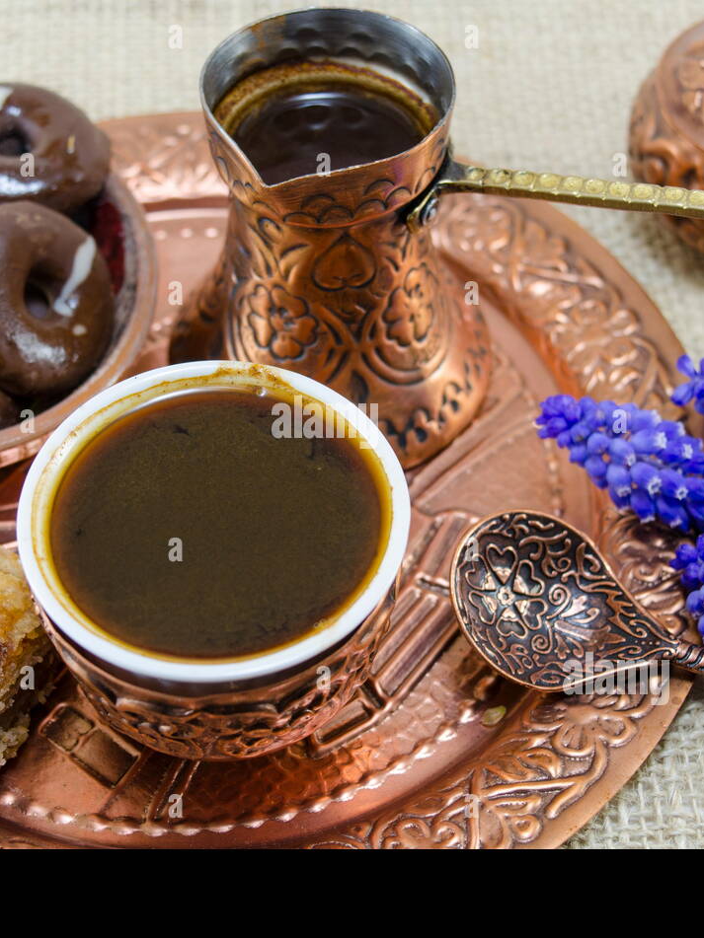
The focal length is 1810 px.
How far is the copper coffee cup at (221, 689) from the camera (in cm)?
31.4
